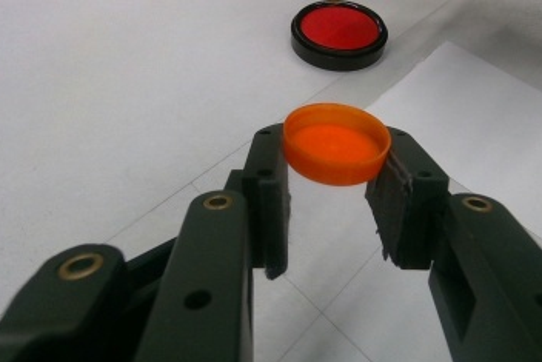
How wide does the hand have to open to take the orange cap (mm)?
33 mm
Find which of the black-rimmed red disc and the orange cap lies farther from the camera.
the black-rimmed red disc
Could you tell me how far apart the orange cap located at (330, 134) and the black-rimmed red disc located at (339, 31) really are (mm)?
155 mm
